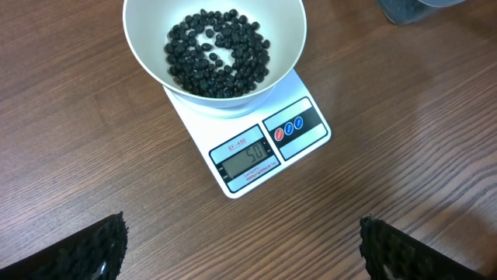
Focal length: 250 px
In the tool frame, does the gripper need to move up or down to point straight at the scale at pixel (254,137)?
It's down in the gripper's frame.
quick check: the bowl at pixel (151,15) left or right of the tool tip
The answer is left.
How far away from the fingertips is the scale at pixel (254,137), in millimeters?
roughly 204 millimeters
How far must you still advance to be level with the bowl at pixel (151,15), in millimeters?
About 214 millimeters, forward only.
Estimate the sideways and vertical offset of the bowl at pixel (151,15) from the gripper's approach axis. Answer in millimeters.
It's 100 millimeters to the left and 74 millimeters up in the gripper's frame.
